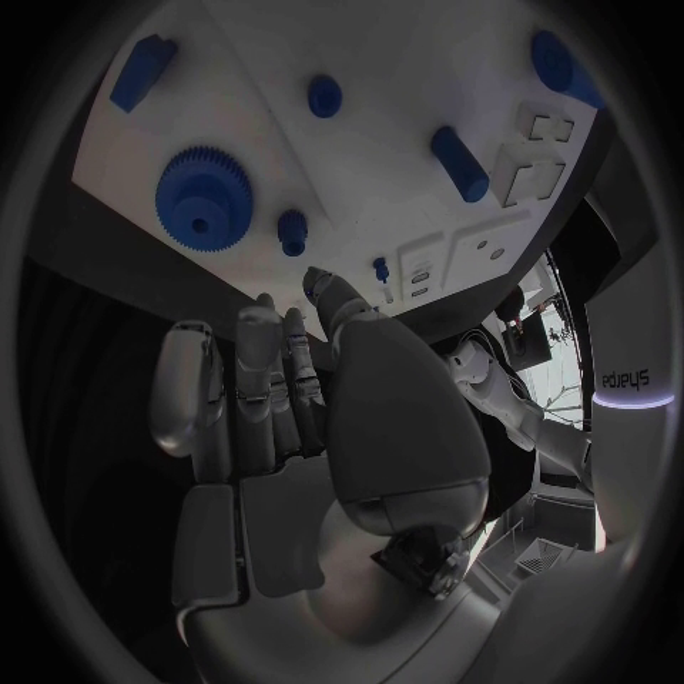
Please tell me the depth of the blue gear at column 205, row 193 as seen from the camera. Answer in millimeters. 75
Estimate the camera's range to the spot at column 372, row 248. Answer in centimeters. 17.5
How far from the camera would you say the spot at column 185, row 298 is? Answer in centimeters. 16.7
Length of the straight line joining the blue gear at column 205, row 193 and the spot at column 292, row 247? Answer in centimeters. 6.5
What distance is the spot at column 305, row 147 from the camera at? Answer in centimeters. 7.5
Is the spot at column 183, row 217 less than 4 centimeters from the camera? no
